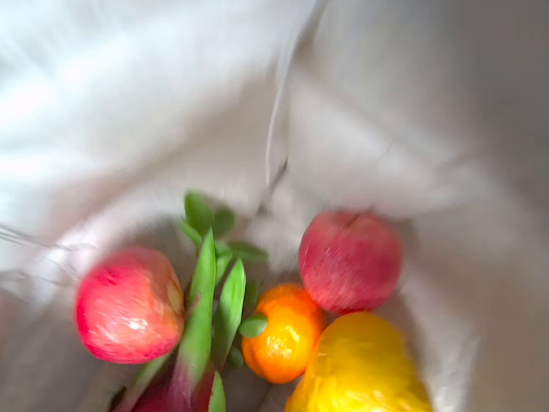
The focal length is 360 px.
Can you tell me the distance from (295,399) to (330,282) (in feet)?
0.187

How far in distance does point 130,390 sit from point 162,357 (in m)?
0.021

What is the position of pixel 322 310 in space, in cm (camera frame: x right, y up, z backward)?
(2.5, -5.3, -19.7)

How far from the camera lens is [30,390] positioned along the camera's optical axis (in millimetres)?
188

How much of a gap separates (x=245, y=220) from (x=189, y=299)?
0.295 ft

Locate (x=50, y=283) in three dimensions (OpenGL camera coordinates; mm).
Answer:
(-124, -40, -184)

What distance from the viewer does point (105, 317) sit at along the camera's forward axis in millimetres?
139

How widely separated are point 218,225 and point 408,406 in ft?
0.461

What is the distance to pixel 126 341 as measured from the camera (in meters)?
0.141

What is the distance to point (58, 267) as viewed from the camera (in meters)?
0.183

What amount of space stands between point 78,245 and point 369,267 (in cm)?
15.4

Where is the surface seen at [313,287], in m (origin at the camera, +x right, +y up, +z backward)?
(0.020, -0.042, -0.197)

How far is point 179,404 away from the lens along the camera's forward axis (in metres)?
0.155

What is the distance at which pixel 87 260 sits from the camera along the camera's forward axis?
0.622ft

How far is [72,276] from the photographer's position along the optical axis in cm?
18.7

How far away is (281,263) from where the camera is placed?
0.265 metres

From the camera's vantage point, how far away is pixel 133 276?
15.1cm
